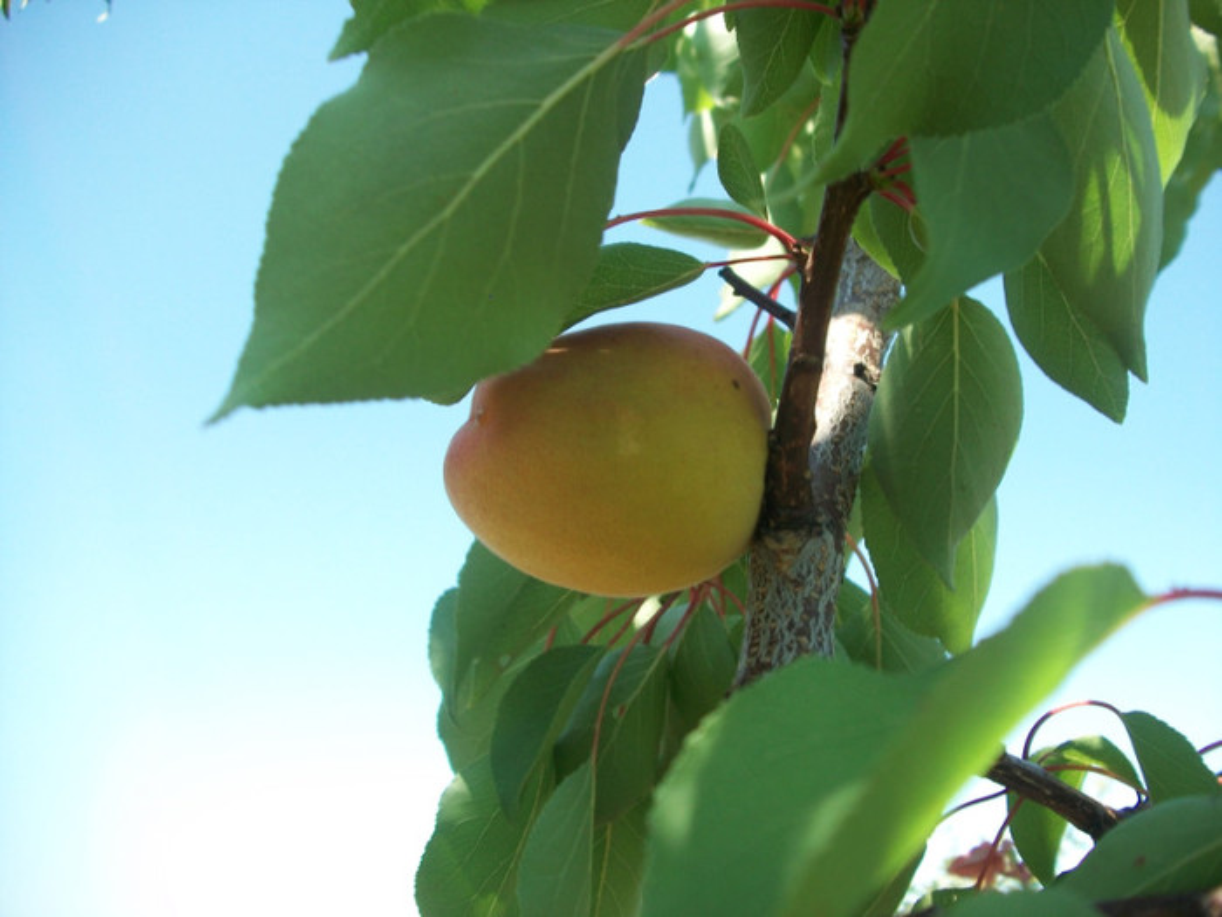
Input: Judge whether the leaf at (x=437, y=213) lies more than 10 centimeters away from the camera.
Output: Yep.
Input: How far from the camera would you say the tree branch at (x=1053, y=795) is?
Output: About 30.2 centimeters.
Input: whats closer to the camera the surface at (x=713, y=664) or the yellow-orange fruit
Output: The yellow-orange fruit.
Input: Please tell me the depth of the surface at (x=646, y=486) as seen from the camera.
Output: About 28.1 centimeters.
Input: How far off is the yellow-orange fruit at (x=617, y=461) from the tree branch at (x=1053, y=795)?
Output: About 10.1 centimeters.
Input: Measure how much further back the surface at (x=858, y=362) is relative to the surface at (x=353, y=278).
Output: About 10.1 centimeters.
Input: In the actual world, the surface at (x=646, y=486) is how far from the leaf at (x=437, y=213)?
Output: About 6.2 centimeters.
